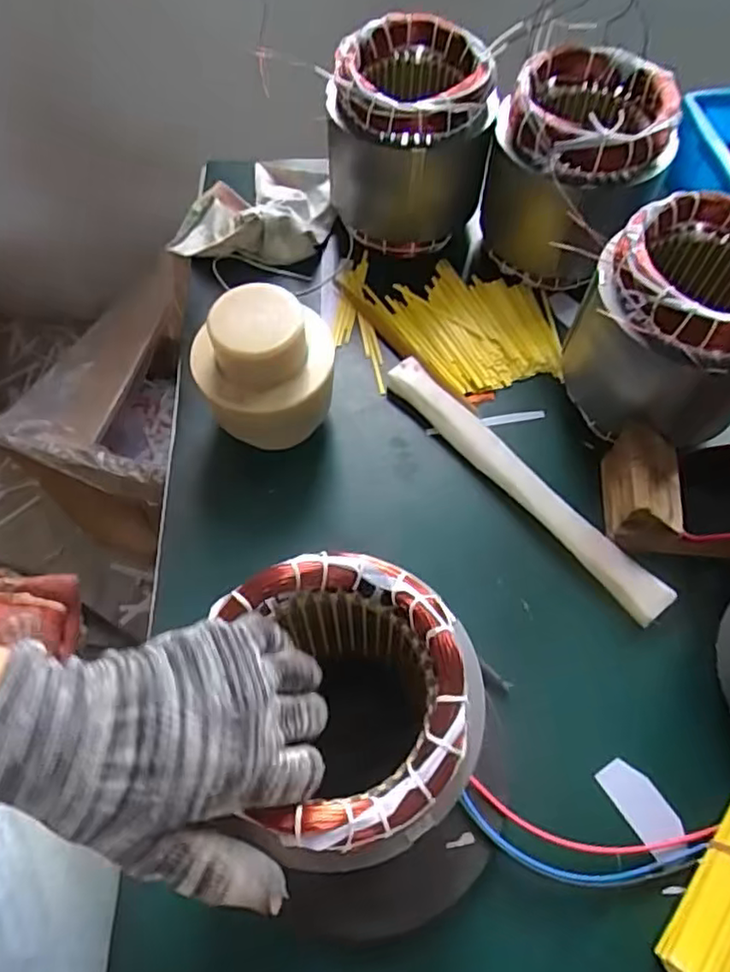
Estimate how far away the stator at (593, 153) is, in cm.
62.7
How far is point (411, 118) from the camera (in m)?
0.586
